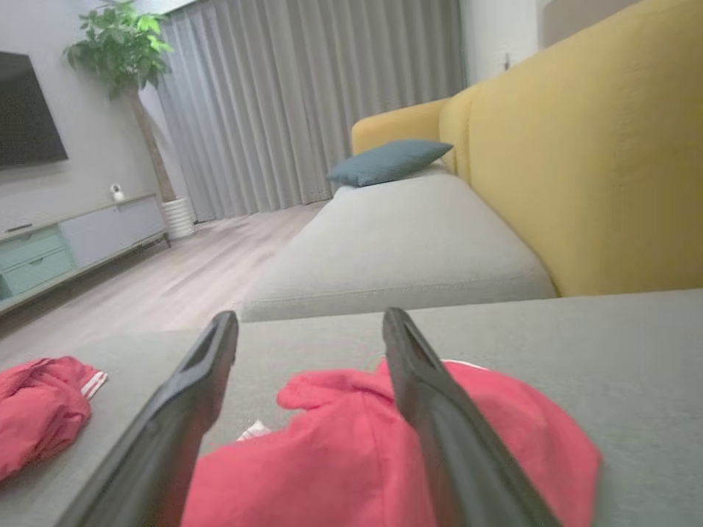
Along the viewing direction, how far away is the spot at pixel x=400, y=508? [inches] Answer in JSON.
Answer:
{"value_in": 5.3}
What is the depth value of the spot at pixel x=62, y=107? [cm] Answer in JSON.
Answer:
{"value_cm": 256.4}
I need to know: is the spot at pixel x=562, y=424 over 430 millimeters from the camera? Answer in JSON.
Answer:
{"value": false}
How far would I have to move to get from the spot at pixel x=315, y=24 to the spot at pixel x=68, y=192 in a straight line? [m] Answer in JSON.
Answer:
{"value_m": 2.568}
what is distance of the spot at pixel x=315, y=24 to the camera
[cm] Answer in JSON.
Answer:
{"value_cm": 339.0}
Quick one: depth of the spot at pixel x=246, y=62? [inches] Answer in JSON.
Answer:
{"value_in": 139.4}
